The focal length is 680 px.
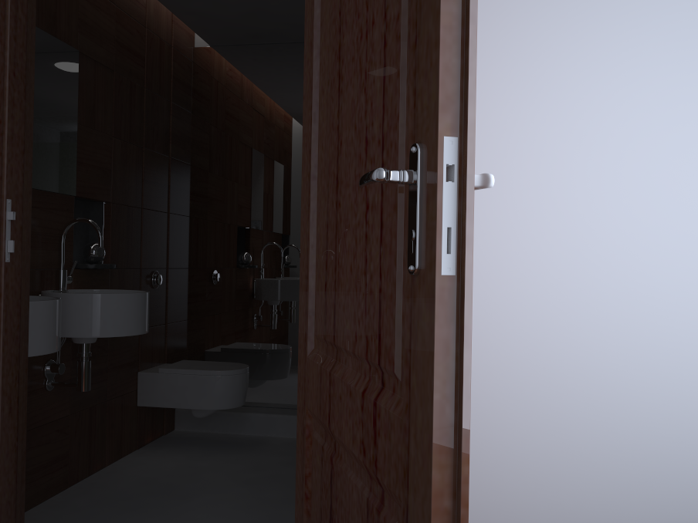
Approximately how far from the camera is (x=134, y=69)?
3482mm

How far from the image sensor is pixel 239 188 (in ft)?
13.6

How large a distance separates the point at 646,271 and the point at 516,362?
0.29 meters

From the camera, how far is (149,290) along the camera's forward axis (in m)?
3.68

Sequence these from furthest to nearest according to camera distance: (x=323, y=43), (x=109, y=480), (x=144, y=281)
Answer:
(x=144, y=281) > (x=109, y=480) > (x=323, y=43)

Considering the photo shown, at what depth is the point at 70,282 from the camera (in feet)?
9.33

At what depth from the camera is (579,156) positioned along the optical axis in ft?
4.24

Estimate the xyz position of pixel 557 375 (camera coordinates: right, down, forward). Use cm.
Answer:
(39, 21, 130)

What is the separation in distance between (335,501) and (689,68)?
3.25 feet

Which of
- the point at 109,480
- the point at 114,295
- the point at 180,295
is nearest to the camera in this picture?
the point at 114,295

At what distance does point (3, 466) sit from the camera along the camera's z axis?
1.48 m

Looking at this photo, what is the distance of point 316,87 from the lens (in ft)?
4.05

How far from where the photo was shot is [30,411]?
2.69 meters

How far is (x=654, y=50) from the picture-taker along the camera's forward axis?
1271 millimetres

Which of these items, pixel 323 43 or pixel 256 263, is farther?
pixel 256 263

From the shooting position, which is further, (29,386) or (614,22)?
(29,386)

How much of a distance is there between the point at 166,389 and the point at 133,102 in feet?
4.86

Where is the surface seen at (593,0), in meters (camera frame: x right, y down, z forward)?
(0.46, -0.49, 1.29)

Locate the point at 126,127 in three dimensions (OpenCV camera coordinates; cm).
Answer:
(-111, -67, 341)

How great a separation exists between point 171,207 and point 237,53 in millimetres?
1038

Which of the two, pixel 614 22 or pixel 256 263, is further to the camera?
pixel 256 263

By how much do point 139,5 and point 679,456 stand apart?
3.28m

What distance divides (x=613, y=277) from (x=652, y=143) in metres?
0.26
